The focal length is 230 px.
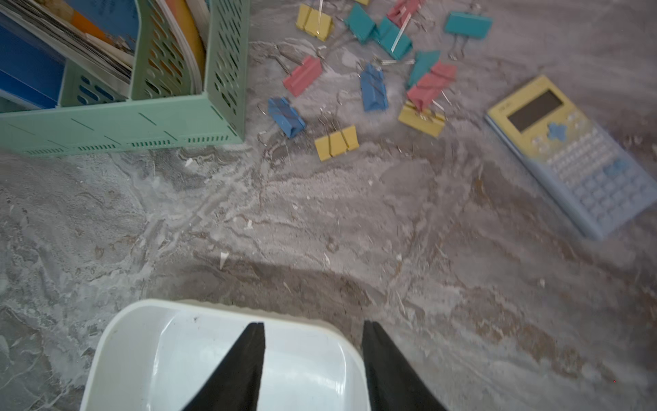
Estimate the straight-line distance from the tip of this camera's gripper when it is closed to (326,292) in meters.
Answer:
0.169

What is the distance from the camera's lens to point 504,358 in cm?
22.7

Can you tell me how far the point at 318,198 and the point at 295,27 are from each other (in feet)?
0.787

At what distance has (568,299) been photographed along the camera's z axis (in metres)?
0.232

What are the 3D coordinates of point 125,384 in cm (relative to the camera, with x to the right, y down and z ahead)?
(-19.1, 17.0, 23.1)

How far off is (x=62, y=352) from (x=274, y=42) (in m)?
0.461

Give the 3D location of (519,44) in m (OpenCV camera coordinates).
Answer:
(0.261, -0.187, 0.292)

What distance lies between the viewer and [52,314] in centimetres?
28.9

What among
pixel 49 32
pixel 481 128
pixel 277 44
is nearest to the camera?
pixel 49 32

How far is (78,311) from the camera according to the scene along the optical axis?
28.6 cm

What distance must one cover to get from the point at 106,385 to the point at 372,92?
1.297 feet

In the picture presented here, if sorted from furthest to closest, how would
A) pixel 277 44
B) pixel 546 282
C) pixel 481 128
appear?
pixel 277 44, pixel 481 128, pixel 546 282

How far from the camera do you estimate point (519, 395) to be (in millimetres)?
220

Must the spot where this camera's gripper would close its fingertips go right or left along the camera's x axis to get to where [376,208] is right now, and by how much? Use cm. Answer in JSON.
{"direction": "right", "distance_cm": 7.1}

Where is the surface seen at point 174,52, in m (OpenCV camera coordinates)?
(-0.179, -0.177, 0.290)

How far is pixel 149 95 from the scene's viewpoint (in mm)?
254

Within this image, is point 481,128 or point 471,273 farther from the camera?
point 481,128

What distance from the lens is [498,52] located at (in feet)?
0.963

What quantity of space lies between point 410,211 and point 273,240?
165mm

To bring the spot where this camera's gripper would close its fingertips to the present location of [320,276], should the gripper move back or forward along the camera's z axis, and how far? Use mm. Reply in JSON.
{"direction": "forward", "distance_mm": 167}

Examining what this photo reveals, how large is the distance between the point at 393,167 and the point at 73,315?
0.431 m

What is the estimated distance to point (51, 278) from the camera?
29.9 centimetres

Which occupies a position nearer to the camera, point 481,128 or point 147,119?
point 147,119

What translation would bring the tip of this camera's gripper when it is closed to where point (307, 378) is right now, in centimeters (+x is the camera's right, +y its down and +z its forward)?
(-0.9, 12.1, 14.6)

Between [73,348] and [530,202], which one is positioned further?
[73,348]

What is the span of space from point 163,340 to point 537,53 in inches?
21.81

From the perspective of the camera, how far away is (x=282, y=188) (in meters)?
0.288
